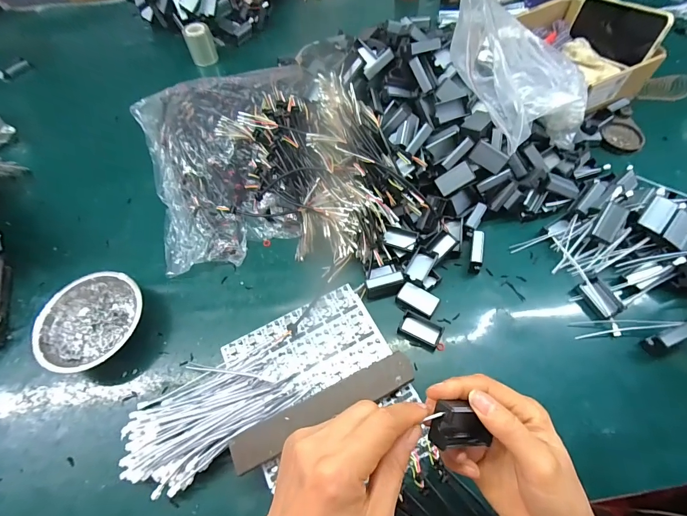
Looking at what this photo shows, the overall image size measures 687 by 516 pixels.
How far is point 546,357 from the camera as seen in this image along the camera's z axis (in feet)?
1.392

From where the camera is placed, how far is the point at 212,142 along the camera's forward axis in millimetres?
525

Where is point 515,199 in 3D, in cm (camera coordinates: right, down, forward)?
(24.8, -8.5, 49.8)

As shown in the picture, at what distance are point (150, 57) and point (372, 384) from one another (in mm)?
909

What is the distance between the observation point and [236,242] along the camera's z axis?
504 mm

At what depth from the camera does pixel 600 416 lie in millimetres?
387

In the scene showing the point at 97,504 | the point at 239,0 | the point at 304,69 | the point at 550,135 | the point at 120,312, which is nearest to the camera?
the point at 97,504

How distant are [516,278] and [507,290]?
25mm

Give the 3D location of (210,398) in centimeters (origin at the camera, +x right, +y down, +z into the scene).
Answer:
(-14.7, 15.6, 38.2)

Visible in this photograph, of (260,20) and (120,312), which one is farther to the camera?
(260,20)

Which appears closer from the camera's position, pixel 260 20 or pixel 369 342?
pixel 369 342

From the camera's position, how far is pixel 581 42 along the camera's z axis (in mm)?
611

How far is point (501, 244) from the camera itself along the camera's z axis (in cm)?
50.7

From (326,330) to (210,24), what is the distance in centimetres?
69.8

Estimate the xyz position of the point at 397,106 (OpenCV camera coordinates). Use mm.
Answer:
(79, -222, 504)

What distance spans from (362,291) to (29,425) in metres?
0.433

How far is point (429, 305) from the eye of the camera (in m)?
0.447

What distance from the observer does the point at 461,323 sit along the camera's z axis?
0.450 meters

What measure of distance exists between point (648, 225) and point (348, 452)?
0.496m

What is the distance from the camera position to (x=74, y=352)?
44.2cm

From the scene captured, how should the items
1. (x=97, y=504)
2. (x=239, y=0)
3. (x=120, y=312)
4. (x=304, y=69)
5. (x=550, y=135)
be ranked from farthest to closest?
1. (x=239, y=0)
2. (x=304, y=69)
3. (x=550, y=135)
4. (x=120, y=312)
5. (x=97, y=504)

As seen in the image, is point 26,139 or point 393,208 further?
point 26,139

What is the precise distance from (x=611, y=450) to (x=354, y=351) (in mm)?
294
